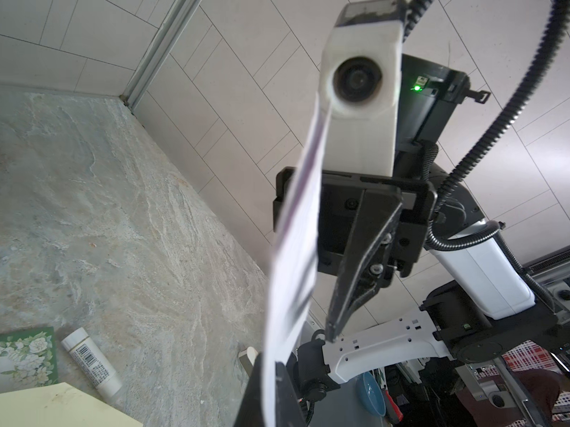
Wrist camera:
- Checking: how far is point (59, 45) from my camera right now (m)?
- approximately 0.452 metres
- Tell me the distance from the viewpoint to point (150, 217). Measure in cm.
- approximately 49.7 centimetres
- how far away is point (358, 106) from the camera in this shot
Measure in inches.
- approximately 5.1 inches
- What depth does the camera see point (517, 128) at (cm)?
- approximately 61.4 centimetres
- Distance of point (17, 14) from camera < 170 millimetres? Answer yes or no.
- no
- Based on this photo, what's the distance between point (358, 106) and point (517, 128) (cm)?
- approximately 70.3 centimetres
